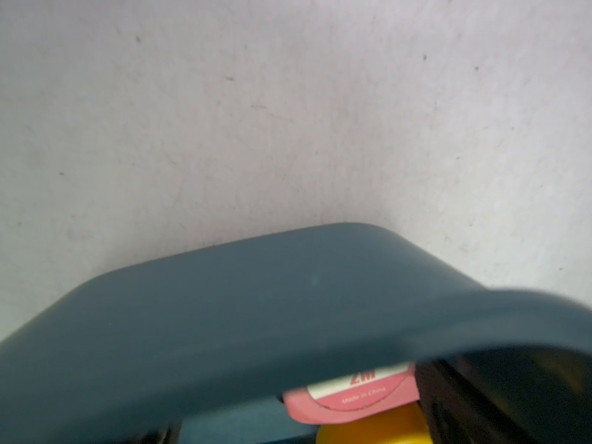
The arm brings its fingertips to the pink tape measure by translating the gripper 0.7 inches right, 0.4 inches down and 0.3 inches back.
